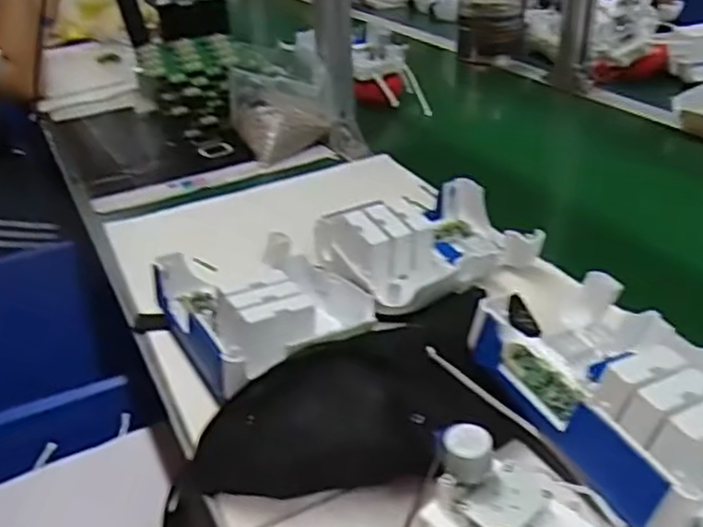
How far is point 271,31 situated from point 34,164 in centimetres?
112.6

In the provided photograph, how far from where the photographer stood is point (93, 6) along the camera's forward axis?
1654 millimetres

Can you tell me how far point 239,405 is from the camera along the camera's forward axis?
48.0cm

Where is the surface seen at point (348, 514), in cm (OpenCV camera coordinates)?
(-0.2, 16.2, 44.7)

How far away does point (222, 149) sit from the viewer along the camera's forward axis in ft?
3.33

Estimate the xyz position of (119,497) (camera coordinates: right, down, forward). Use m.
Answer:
(-0.259, 0.262, 0.767)

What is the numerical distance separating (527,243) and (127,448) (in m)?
0.48

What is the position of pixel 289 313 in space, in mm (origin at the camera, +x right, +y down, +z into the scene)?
(-48, 39, 540)

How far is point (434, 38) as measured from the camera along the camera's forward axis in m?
1.62

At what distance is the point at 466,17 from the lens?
4.368 feet

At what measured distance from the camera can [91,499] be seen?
75.8 cm

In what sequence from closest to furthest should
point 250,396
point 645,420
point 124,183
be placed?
point 645,420 < point 250,396 < point 124,183

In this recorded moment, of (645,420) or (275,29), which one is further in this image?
(275,29)

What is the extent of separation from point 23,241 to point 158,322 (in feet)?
2.98

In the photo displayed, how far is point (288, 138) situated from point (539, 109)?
600mm

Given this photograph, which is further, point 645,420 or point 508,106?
point 508,106

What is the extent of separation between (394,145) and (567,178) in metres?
0.39

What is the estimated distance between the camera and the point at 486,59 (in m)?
1.36

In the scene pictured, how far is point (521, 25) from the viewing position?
1.33 meters

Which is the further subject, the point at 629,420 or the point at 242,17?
the point at 242,17

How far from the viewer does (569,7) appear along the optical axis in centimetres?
112.6

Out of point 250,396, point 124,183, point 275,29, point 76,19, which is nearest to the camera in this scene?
point 250,396

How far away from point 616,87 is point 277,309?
940mm
